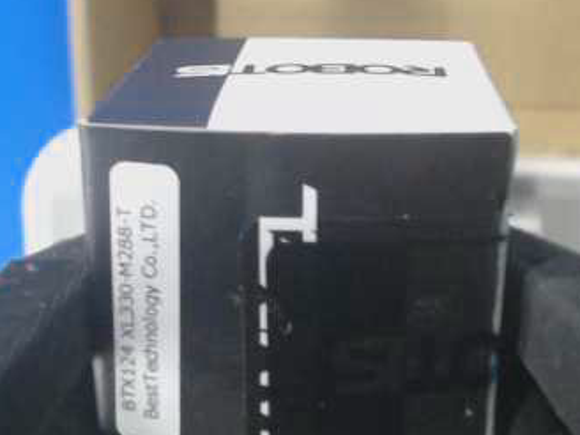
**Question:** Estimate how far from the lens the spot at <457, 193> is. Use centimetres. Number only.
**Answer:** 12.2

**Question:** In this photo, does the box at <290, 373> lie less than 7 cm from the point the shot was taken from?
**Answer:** No.

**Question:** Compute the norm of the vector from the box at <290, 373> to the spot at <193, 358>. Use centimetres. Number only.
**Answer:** 1.1

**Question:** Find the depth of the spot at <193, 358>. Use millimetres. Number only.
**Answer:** 130

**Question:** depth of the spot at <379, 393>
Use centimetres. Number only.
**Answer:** 12.9

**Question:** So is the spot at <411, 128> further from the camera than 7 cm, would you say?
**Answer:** Yes.

